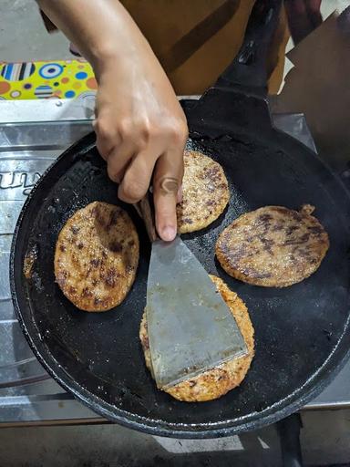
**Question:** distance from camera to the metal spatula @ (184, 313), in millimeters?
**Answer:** roughly 532 mm

